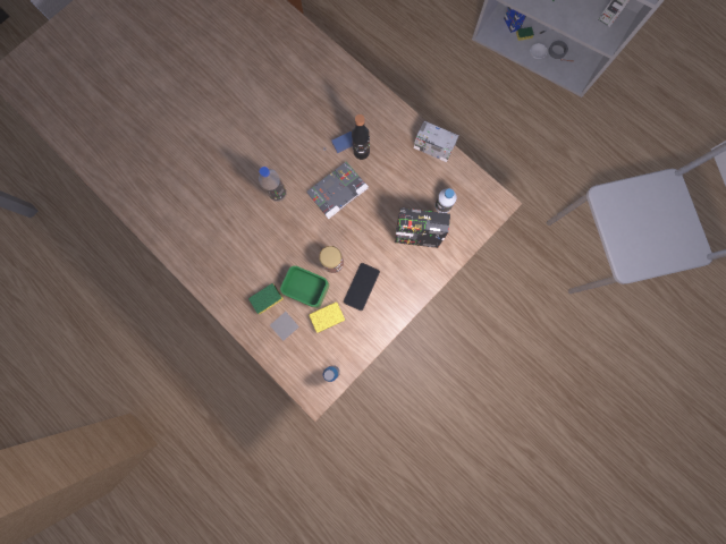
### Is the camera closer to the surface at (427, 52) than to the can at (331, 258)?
No

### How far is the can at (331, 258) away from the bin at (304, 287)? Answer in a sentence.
The can at (331, 258) and the bin at (304, 287) sit about 0.17 m from each other.

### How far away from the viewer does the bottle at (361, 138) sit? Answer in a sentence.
The estimated depth of the bottle at (361, 138) from the camera is 1.39 m.

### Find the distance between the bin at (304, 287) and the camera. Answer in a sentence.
The camera depth at the bin at (304, 287) is 1.46 m.

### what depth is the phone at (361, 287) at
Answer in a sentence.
The phone at (361, 287) is at a depth of 1.45 m.

